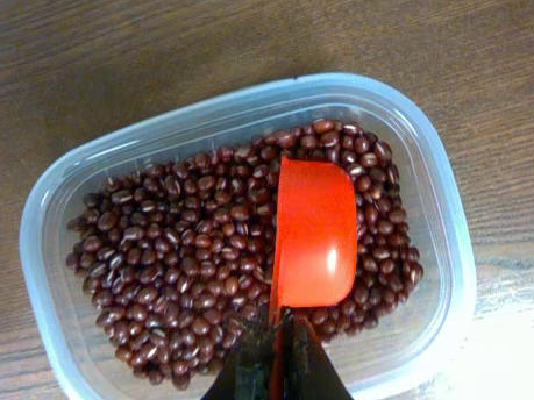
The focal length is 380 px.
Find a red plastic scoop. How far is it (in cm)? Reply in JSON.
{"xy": [315, 235], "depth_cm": 12.9}
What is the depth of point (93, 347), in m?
0.154
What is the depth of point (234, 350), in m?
0.156
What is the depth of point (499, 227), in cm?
19.6
